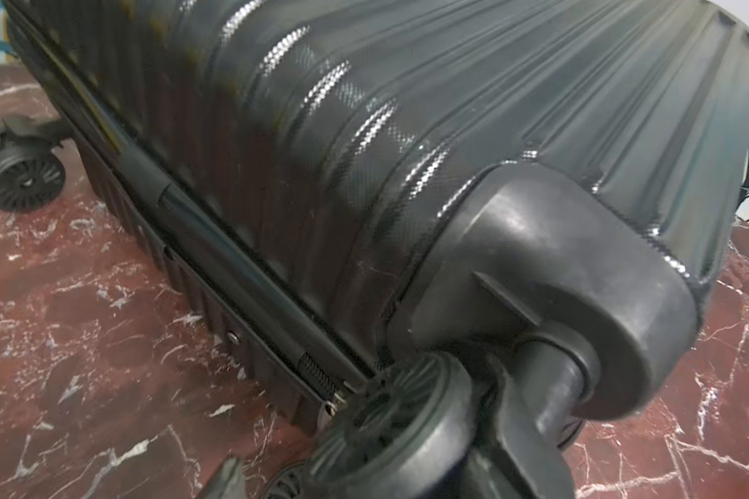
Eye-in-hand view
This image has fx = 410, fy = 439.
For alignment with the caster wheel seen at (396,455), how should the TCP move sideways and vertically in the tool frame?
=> 0.9 centimeters to the right, then 0.9 centimeters up
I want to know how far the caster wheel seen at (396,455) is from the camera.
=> 8.9 centimeters
